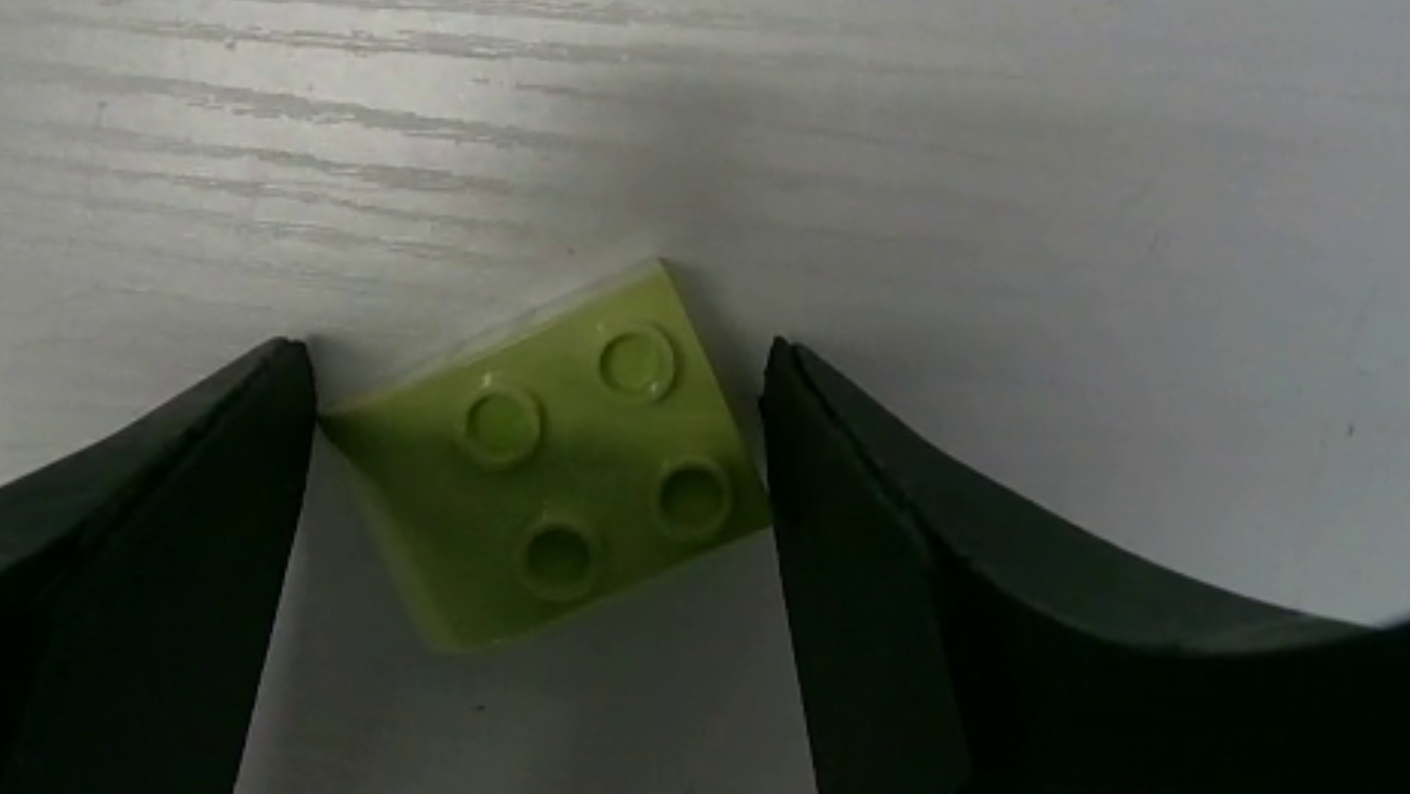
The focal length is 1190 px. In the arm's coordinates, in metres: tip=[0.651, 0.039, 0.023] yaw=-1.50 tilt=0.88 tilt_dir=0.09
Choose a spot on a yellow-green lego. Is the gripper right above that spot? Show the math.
Yellow-green lego: pixel (562, 459)
Where the gripper would land: (535, 371)
Offset right in the image ≈ 0.004 m
Offset up in the image ≈ -0.007 m
Image right, in the arm's axes = (cos(yaw), sin(yaw)) = (cos(-1.50), sin(-1.50)) = (0.071, -0.997)
Image up, in the arm's axes = (-sin(yaw), cos(yaw)) = (0.997, 0.071)
Move = offset right · image right + offset up · image up = 0.004 · (0.071, -0.997) + (-0.007) · (0.997, 0.071) = (-0.007, -0.004) m
New position = tip + move = (0.651, 0.039) + (-0.007, -0.004) = (0.644, 0.035) m
Length of the move = √((-0.007)² + (-0.004)²) = 0.008 m
Lined up (within 0.02 m)? 0.008 < 0.02, so yes
